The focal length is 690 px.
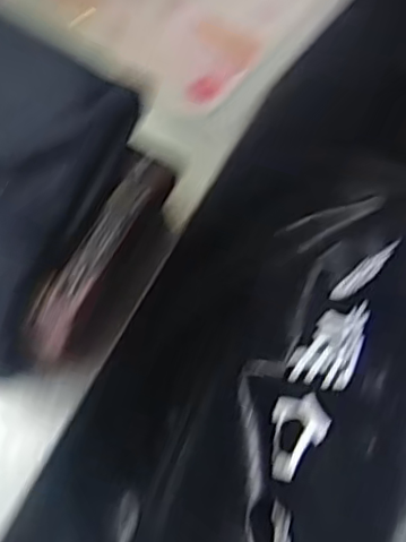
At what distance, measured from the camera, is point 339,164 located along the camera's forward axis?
1.745 ft

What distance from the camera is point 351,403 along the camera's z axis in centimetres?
30.9

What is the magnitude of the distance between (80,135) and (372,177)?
0.27 meters

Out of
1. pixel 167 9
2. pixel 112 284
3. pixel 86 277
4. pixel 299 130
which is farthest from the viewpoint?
pixel 299 130

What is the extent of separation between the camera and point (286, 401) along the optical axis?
1.042 ft

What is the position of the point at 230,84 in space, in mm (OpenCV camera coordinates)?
(16, -118, 440)

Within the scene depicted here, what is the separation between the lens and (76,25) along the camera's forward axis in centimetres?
45.8

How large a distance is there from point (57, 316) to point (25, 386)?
101 millimetres

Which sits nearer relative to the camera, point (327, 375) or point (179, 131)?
point (327, 375)

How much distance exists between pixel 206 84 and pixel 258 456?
0.756 ft

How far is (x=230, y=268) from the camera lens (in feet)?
1.67

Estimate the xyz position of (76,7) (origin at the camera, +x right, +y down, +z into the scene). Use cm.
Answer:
(-8.6, -17.9, 46.1)

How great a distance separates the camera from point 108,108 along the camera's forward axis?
0.33m

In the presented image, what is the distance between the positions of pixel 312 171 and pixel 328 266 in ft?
0.41

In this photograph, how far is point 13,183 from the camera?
32.8 centimetres

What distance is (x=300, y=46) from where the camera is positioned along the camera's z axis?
1.477 ft

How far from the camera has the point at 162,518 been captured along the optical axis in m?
0.41

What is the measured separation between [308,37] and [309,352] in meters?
0.22

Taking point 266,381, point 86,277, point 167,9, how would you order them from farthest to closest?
point 167,9 → point 266,381 → point 86,277

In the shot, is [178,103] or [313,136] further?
[313,136]

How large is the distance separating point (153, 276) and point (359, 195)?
7.04 inches

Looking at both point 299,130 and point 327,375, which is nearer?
point 327,375

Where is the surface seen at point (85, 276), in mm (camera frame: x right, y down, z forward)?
(-55, 2, 319)
